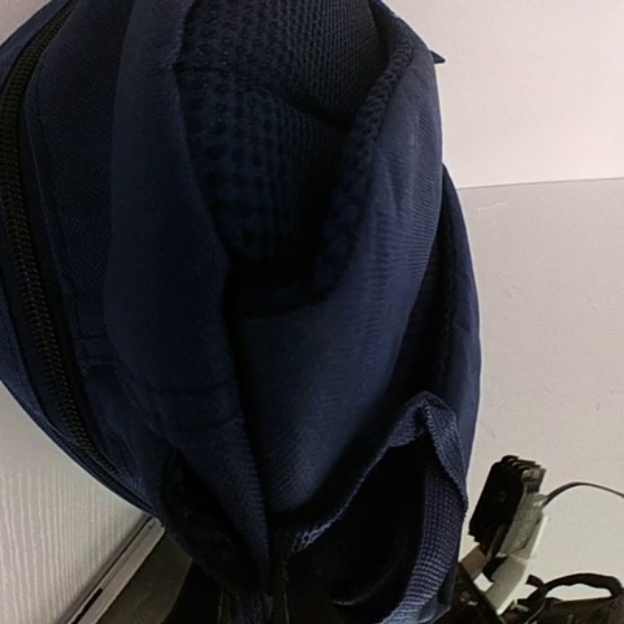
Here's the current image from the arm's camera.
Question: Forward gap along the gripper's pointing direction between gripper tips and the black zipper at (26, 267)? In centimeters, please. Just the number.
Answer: 2.3

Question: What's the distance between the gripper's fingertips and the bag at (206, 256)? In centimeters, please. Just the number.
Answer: 6.5

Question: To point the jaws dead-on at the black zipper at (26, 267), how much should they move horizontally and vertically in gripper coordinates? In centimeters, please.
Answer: left 5.3, up 5.5

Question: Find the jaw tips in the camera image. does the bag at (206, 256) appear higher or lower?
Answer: higher

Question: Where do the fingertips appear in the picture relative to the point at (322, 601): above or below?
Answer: above

